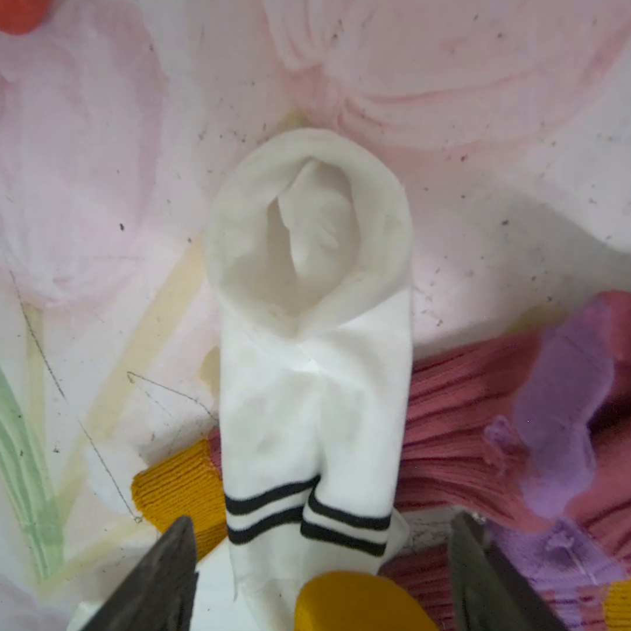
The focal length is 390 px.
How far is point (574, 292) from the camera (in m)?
0.131
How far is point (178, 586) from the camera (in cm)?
8.4
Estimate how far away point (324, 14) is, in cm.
11.0
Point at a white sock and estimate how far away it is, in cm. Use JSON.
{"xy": [290, 465], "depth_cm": 13.8}
